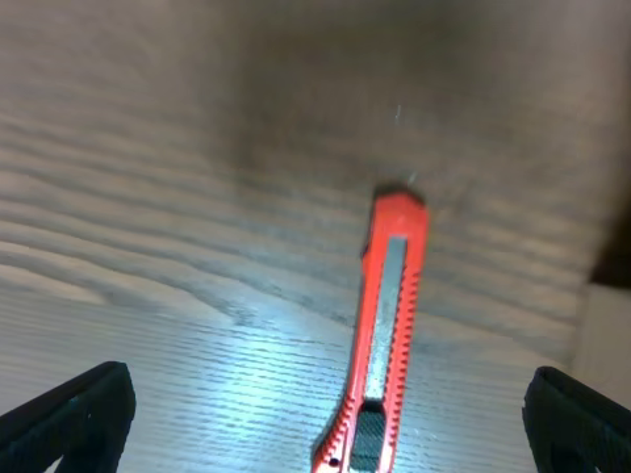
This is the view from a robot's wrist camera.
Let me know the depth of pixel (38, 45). 20.0 centimeters.
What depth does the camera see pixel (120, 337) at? 20.7 centimeters.
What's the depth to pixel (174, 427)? 20.9 centimeters.
